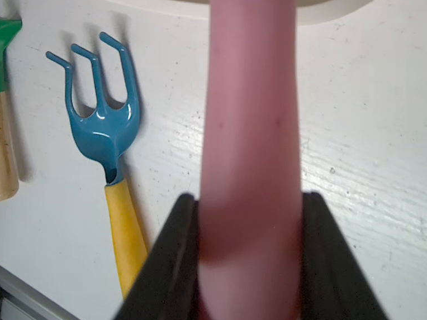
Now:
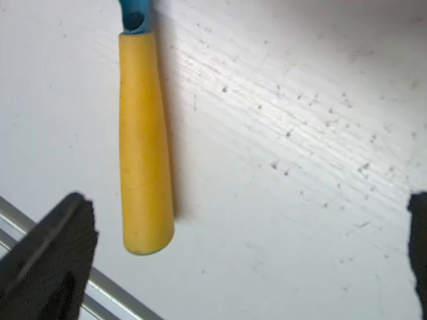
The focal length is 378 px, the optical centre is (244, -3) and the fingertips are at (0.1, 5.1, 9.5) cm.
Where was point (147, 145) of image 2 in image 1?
[130, 255]
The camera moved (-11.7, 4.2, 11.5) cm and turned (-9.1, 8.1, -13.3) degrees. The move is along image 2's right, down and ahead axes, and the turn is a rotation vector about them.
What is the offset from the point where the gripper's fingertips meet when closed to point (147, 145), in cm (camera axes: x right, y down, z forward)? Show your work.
In image 1: (130, 255)
Lens distortion: small
Corrected for the turn = (130, 255) rotated by (9.1, -8.1, 13.3) degrees = (32, 151)
Parallax in x = 32 - 147 = -115 px
Pixels from centre = 32 - 244 = -212 px
Depth = (focal length * move right - pixels from centre * move ahead) / parallax = (378 * (-11.7) - (-212) * 11.5) / (-115) = (-4422.6 - (-2438)) / (-115) = -1984.6 / (-115) = 17.3 cm
Right of the camera ≈ -4.4 cm
Down from the camera ≈ 6.3 cm
Offset = (right, down, depth) - fingertips = (-4.4, 6.3, 17.3) - (0.1, 5.1, 9.5) = (-4.5, 1.2, 7.8) cm
Between the fingers? no
